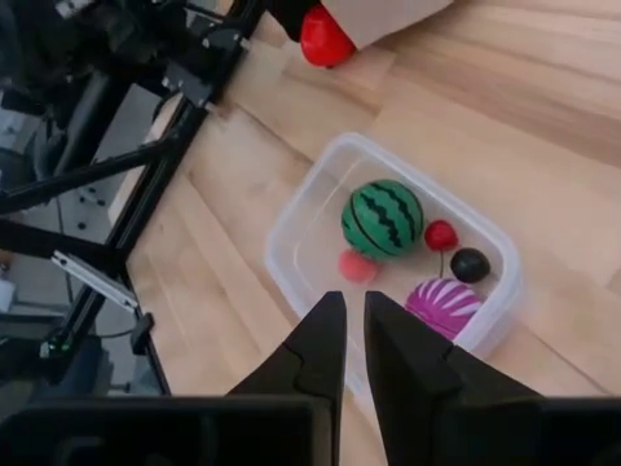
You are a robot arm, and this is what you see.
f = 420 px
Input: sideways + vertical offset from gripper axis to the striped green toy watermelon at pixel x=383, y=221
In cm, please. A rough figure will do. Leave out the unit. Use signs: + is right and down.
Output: +3, +4
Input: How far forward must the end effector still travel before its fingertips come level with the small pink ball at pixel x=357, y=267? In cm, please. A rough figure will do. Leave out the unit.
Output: 21
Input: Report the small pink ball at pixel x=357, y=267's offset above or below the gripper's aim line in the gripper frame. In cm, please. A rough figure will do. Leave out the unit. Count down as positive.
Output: +9
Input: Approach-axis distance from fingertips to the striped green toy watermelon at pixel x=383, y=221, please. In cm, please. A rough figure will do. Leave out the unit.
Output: 18
